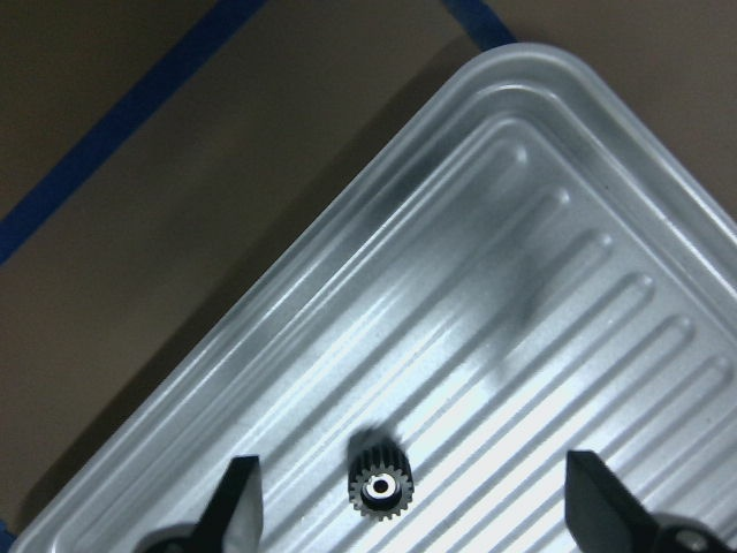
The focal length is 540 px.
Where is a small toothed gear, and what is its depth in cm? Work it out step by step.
Pixel: (380, 477)
Edge pixels: (349, 479), (411, 479)
Span in the image = 411 − 349 = 62 px
Physical span ≈ 2.0 cm
Distance from the camera = focal length × physical span ÷ span in the image = 540 × 2.0 ÷ 62 = 17.4 cm
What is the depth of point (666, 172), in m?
0.157
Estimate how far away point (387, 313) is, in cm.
17.4
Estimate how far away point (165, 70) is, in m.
0.164
